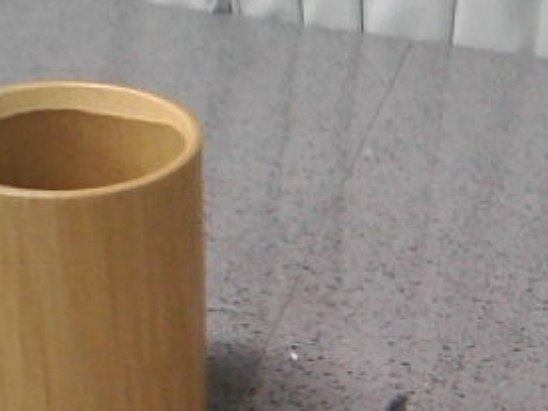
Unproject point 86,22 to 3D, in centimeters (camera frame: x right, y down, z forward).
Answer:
(-14.1, -13.7, 76.4)

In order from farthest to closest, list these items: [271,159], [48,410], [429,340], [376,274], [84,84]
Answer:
[271,159], [376,274], [429,340], [84,84], [48,410]

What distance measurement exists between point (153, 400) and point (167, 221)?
0.064m

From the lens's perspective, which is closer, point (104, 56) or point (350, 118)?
point (350, 118)

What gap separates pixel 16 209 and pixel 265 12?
1.763 feet

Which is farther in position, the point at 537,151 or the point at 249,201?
the point at 537,151

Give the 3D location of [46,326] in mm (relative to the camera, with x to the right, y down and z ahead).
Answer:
(-67, 36, 294)

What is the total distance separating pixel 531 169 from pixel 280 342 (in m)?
0.228

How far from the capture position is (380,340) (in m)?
0.430

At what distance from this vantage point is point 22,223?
27.7 centimetres

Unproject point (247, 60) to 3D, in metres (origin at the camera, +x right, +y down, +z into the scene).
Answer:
(-0.019, -0.104, 0.713)

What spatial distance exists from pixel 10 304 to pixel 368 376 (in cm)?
17.0

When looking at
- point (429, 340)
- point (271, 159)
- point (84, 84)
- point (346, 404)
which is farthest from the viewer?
point (271, 159)

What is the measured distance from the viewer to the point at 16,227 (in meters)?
0.279

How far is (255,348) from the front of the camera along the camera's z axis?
1.394 feet

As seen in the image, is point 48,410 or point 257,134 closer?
point 48,410

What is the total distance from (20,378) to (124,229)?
0.201 ft

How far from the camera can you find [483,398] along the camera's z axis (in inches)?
15.64

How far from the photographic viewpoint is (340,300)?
0.457 meters

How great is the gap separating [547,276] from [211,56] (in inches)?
13.00

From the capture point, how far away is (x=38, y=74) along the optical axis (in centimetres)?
67.7

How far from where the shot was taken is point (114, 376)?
0.307 meters

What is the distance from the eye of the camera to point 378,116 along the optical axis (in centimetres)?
63.8
